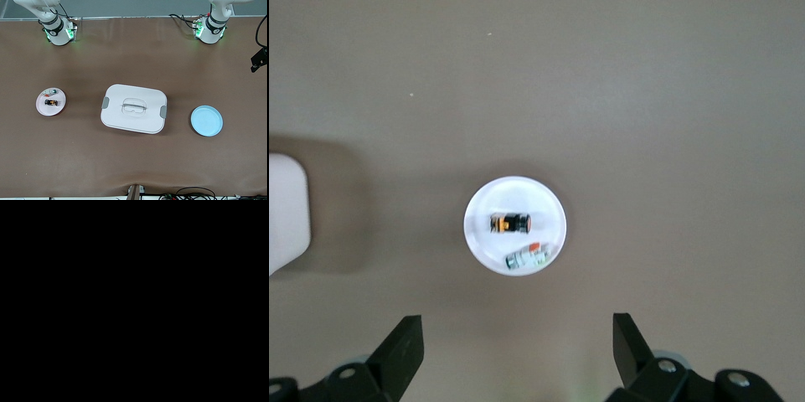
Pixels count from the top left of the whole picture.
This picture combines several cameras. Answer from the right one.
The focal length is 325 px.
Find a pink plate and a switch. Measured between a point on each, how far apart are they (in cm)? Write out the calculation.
Pink plate: pixel (483, 243), depth ≈ 60.3 cm
Switch: pixel (510, 222), depth ≈ 57.0 cm
Difference across the image ≈ 6.8 cm
Depth difference = 60.3 − 57.0 = 3.3 cm
Distance = √(difference across the image² + depth difference²) = √(6.8² + 3.3²) = 7.6 cm
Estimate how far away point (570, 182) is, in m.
0.583
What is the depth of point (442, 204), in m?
0.597
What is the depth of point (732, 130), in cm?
55.6
